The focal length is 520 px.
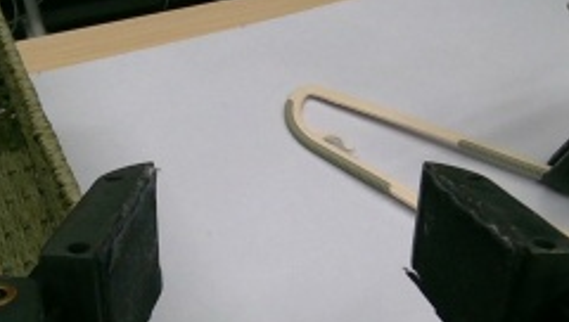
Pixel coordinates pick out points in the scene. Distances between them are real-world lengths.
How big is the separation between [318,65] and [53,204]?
0.276 m

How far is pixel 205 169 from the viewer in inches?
14.16

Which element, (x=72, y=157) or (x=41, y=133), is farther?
(x=72, y=157)

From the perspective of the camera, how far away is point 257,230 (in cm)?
32.1

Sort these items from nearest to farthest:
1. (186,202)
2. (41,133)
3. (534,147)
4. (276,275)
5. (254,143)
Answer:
1. (41,133)
2. (276,275)
3. (186,202)
4. (254,143)
5. (534,147)

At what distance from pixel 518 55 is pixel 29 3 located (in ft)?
4.885

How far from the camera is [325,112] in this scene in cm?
42.4

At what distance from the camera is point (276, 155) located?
378mm

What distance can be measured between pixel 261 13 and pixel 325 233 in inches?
13.46

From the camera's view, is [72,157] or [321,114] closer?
[72,157]

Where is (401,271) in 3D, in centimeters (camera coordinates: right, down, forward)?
(7.0, 6.7, 30.9)

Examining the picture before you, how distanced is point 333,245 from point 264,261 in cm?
4.5

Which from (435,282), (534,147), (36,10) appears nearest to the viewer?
(435,282)

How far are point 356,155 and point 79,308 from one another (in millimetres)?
327

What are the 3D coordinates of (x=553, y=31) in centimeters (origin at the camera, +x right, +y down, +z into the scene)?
(28.6, -13.6, 57.6)

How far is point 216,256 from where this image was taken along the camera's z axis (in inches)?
11.88

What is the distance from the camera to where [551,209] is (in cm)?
36.1

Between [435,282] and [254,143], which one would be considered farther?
[254,143]

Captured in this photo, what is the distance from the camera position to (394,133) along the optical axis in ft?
1.353

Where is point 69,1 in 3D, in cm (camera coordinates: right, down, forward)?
(-78.6, -58.2, 188.5)

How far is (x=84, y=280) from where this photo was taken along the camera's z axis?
0.071 metres

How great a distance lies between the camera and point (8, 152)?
13.67 inches

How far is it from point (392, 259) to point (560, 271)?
0.245m
